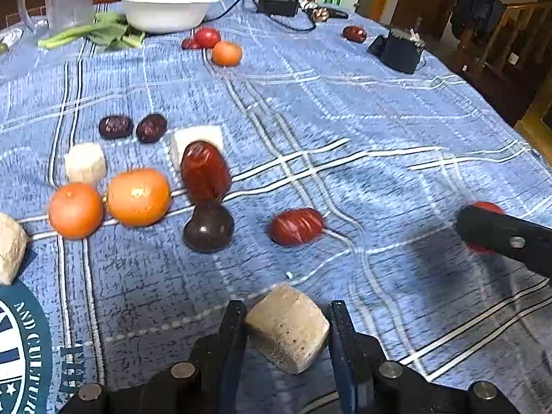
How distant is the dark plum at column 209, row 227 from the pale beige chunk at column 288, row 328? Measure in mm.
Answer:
75mm.
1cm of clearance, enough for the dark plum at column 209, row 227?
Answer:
No.
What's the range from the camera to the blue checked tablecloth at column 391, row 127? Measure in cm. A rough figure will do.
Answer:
29cm.
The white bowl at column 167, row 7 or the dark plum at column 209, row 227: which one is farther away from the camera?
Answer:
The white bowl.
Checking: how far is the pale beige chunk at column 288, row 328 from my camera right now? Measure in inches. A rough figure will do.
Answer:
4in.
